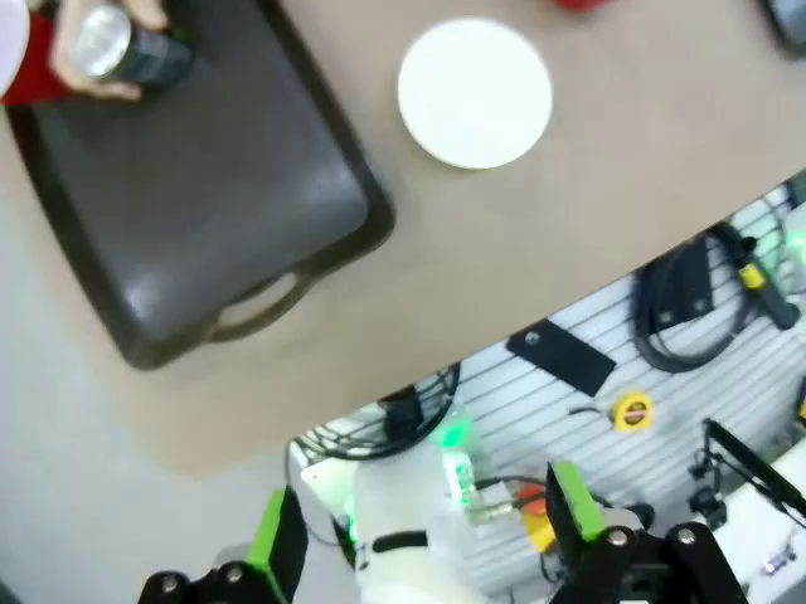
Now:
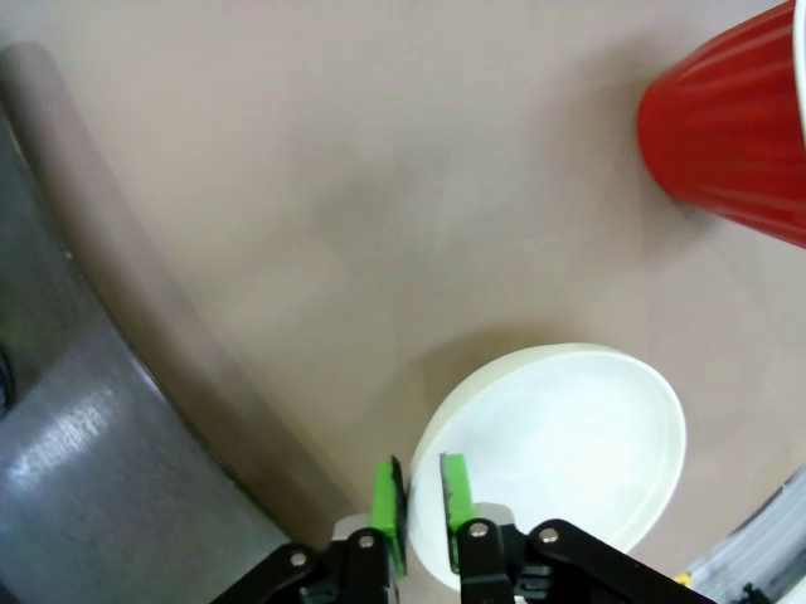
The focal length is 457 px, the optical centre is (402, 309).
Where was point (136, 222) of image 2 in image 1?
out of view
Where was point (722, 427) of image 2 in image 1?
[616, 147]
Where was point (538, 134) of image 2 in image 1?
out of view
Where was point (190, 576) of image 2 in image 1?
[265, 189]
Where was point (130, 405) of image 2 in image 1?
[270, 65]
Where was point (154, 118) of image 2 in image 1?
out of view
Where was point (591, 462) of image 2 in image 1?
[508, 93]
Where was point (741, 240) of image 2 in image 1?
[610, 34]
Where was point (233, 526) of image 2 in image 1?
[308, 141]
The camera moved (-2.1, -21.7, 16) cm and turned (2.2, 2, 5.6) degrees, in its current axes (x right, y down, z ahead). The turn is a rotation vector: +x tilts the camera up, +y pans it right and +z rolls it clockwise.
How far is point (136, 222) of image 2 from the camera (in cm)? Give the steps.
In image 1: out of view, so can't triangulate
Depth ≈ 15.7 cm
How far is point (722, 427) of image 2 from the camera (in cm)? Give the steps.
In image 1: (616, 147)
Lens distortion: too large to triangulate
Depth ≈ 21.3 cm
